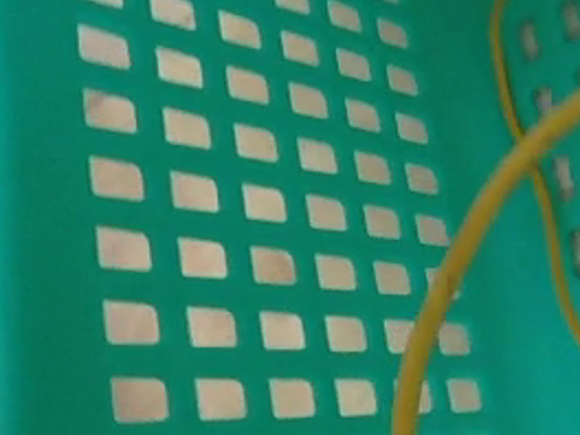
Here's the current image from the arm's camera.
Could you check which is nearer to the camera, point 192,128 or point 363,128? point 192,128
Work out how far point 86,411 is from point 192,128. 0.055 meters
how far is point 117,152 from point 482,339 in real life 0.085 meters
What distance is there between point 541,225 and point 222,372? 0.078 meters
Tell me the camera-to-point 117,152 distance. 0.128 meters
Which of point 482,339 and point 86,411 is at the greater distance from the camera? point 482,339
